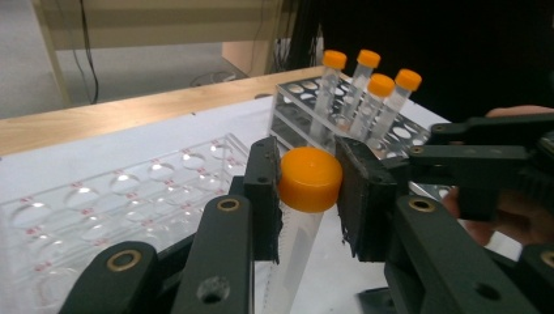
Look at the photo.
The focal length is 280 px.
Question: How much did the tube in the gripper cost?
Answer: I can't tell the tube's price from the photo.

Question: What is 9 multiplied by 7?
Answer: 9 multiplied by 7 is 63.

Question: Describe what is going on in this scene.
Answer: A black gripper is holding a clear tube by its orange cap above a white-covered table. A clear plastic rack with many openings is on the left, and another rack holding four more orange-capped tubes is behind the gripper. Part of a person's hand is visible on the right.

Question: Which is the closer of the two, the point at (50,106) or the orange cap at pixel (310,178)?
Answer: the orange cap at pixel (310,178)

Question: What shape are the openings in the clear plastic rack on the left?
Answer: Round

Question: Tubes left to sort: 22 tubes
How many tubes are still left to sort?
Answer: 22 tubes

